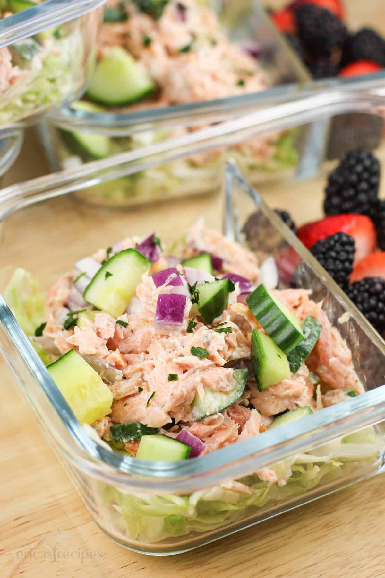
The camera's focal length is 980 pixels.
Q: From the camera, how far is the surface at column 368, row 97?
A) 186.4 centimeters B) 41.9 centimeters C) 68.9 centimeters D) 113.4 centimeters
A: B
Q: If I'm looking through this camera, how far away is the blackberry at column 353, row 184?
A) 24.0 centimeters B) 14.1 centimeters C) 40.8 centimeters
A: C
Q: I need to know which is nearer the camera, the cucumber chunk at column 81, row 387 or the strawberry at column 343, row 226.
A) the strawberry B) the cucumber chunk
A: B
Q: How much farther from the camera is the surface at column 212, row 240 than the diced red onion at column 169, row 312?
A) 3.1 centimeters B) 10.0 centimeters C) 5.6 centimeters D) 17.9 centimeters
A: C
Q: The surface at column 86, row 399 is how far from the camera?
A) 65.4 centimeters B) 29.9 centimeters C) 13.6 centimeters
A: B
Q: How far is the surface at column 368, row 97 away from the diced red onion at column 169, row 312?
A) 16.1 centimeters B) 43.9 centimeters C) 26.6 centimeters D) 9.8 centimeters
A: A
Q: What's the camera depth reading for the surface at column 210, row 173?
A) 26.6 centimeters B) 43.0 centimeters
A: B
